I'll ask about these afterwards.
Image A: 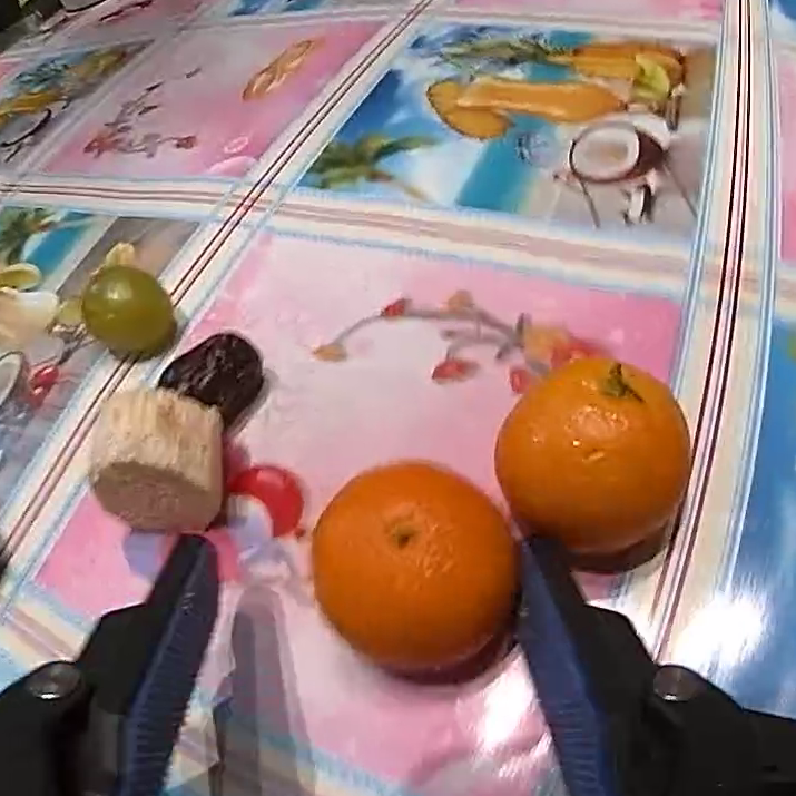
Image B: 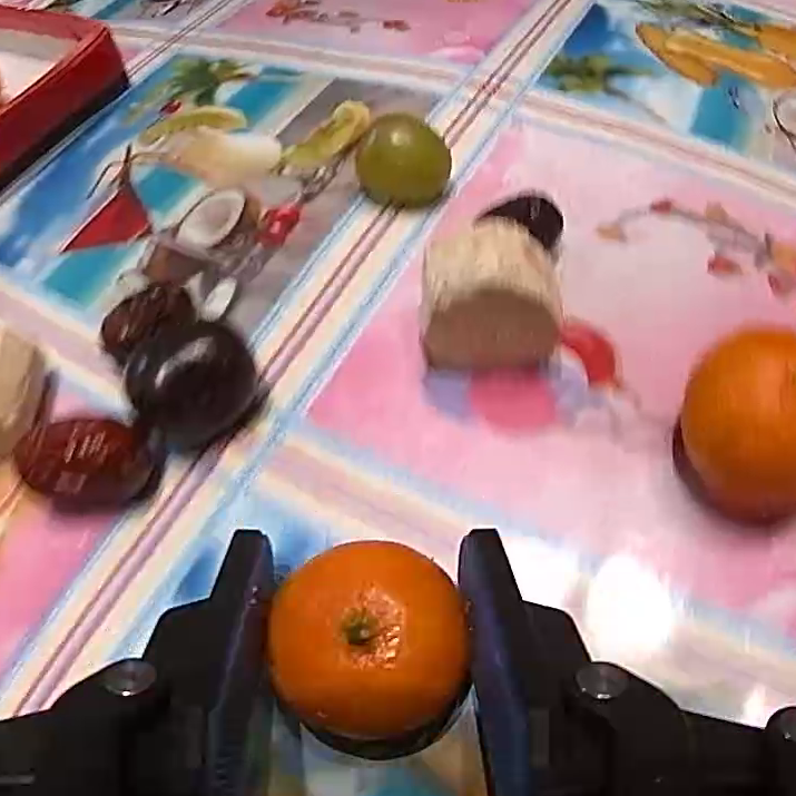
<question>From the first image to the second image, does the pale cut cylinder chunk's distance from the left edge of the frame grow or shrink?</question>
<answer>Grow.</answer>
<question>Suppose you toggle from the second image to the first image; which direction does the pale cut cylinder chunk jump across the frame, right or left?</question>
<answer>Left.</answer>
